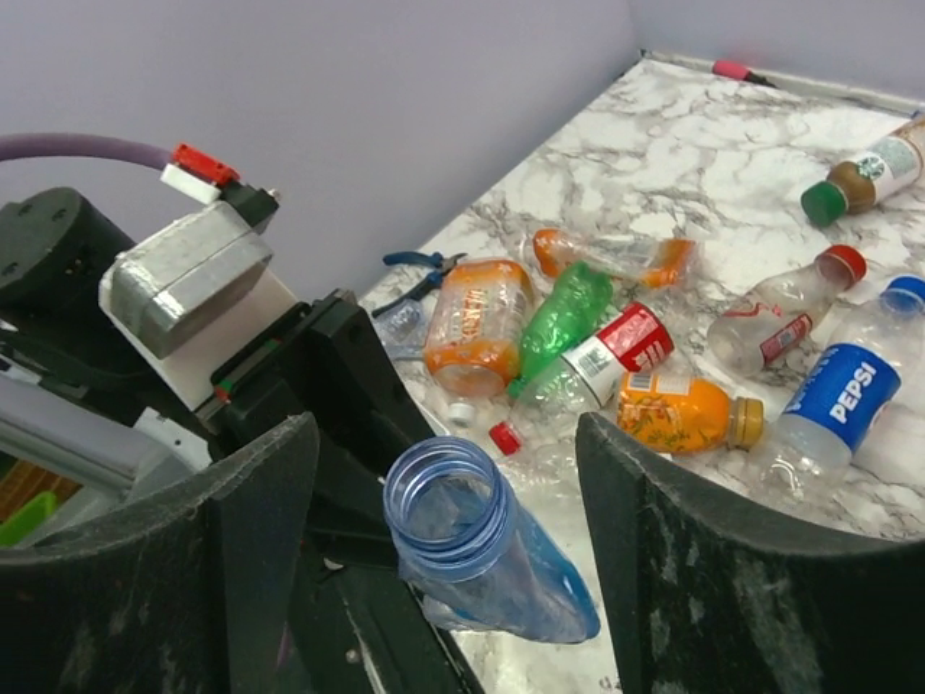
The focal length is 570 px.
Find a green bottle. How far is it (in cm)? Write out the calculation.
Pixel: (570, 314)
Edge pixels: (515, 397), (596, 272)
Apparent size = sqrt((596 - 515)**2 + (397 - 272)**2) = 149 px
True size ~ 15.5 cm
Distance = focal length * true size / apparent size = 570 * 15.5 / 149 = 59.3 cm
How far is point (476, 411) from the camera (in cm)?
59.0
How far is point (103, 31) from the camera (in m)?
0.559
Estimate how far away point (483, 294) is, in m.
0.626
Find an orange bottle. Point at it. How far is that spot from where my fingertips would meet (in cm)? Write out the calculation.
Where the fingertips would meet: at (444, 425), depth ~ 14.9 cm
Orange bottle: at (672, 412), depth ~ 46.6 cm
Ahead = object depth - fingertip depth = 46.6 - 14.9 = 31.7 cm
Right of the fingertips ~ 17.5 cm
Down from the fingertips ~ 3.1 cm
Total distance = sqrt(ahead**2 + right**2 + down**2) = sqrt(31.7**2 + 17.5**2 + 3.1**2) = 36.3 cm
